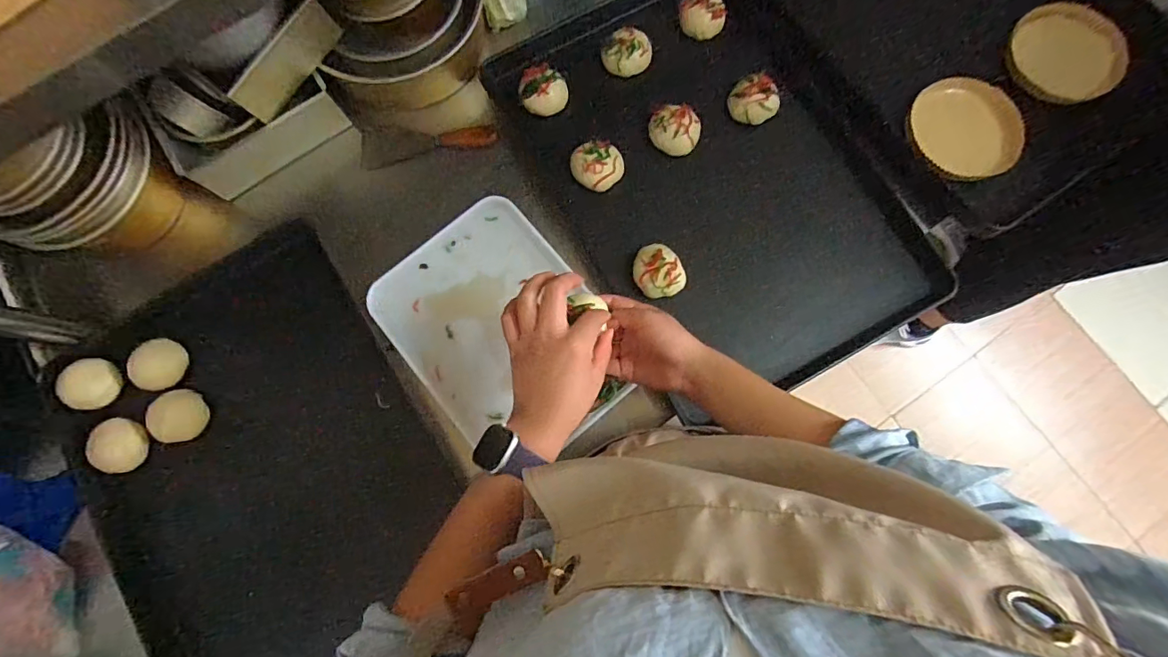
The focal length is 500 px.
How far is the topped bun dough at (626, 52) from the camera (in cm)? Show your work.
Edges: (600, 52), (652, 52)
Actual span ≈ 7.5 cm
Span in pixels = 652 - 600 = 52 px
Depth = focal length · actual span / span in pixels = 500 · 7.5 / 52 = 72.1 cm
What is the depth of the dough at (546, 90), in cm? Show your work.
Edges: (544, 62), (544, 117)
Actual span ≈ 7.7 cm
Span in pixels = 117 - 62 = 55 px
Depth = focal length · actual span / span in pixels = 500 · 7.7 / 55 = 70.0 cm
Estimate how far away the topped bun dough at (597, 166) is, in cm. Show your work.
Edges: (569, 166), (625, 166)
Actual span ≈ 7.5 cm
Span in pixels = 625 - 569 = 56 px
Depth = focal length · actual span / span in pixels = 500 · 7.5 / 56 = 67.0 cm
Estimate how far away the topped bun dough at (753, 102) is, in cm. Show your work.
Edges: (726, 100), (780, 100)
Actual span ≈ 7.5 cm
Span in pixels = 780 - 726 = 54 px
Depth = focal length · actual span / span in pixels = 500 · 7.5 / 54 = 69.4 cm
